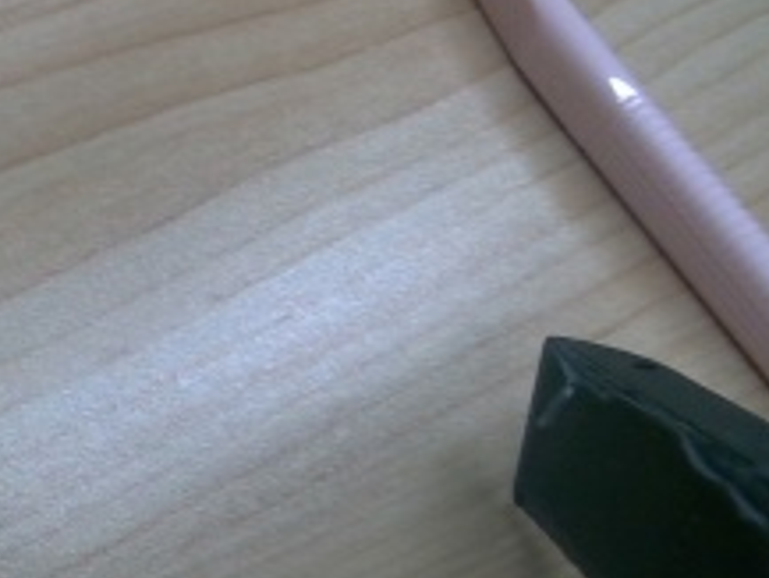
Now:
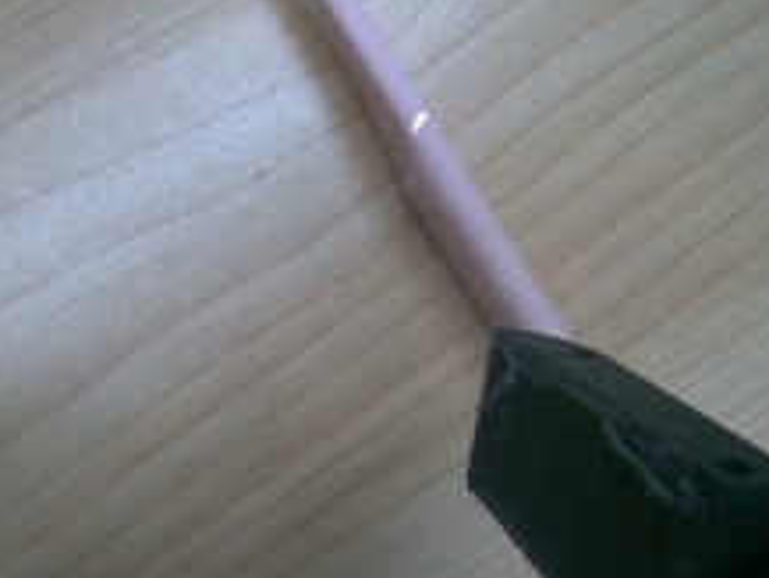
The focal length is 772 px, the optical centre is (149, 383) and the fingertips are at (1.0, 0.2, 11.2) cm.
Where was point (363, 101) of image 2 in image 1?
out of view
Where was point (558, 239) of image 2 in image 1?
[715, 113]
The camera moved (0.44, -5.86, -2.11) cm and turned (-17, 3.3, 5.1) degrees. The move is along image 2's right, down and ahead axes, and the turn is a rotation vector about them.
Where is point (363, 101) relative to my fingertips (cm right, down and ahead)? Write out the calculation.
Same point in image 1: out of view, so can't triangulate
Depth ~ 12.9 cm
Right of the camera = (x - centre x) * depth / focal length = (363 - 149) * 12.9 / 772 = 3.6 cm
Down from the camera = (y - centre y) * depth / focal length = (101 - 383) * 12.9 / 772 = -4.7 cm
From the fingertips = (right, down, depth) - fingertips = (3.6, -4.7, 12.9) - (1.0, 0.2, 11.2) = (2.6, -4.9, 1.7) cm
Between the fingers? no
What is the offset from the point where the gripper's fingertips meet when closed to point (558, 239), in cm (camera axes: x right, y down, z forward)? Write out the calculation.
Same point in image 1: (715, 113)
Lens distortion: small
With the camera's turn undone = (715, 113) rotated by (17, -3.3, -5.1) degrees = (701, -222)
Shift in y = -222 - 239 = -461 px
Pixels from centre = -222 - 383 = -605 px
Depth = (focal length * move down - pixels from centre * move ahead) / shift = (772 * (-5.86) - (-605) * (-2.11)) / (-461) = (-4523.92 - 1276.55) / (-461) = -5800.47 / (-461) = 12.6 cm
Right of the camera = (x - centre x) * depth / focal length = (558 - 149) * 12.6 / 772 = 6.7 cm
Down from the camera = (y - centre y) * depth / focal length = (239 - 383) * 12.6 / 772 = -2.4 cm
From the fingertips = (right, down, depth) - fingertips = (6.7, -2.4, 12.6) - (1.0, 0.2, 11.2) = (5.7, -2.6, 1.4) cm
Between the fingers? no
